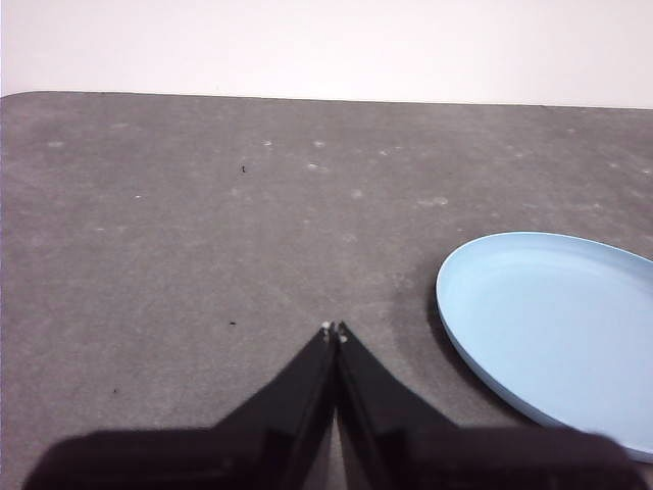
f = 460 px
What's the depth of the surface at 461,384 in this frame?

about 27.2 cm

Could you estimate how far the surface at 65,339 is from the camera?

about 27.7 cm

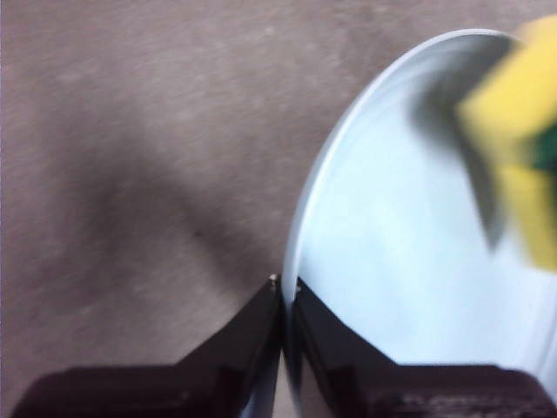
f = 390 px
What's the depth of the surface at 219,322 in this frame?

about 28.6 cm

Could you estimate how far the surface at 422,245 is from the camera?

about 18.5 cm

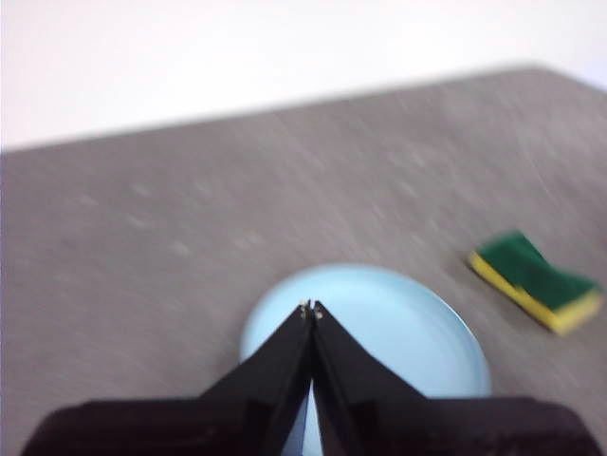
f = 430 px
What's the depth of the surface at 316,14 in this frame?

about 75.3 cm

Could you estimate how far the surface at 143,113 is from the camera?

about 72.3 cm

